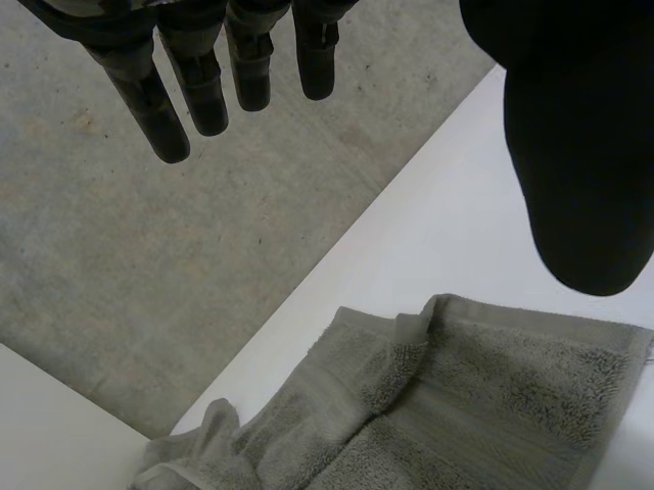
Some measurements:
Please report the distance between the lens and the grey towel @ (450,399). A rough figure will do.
0.25 meters

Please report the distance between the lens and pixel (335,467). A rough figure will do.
0.27 meters

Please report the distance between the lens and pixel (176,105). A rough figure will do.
0.61 meters

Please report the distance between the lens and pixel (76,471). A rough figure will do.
0.48 meters

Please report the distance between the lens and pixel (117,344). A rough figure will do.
0.63 meters

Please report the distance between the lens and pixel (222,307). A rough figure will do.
0.67 meters

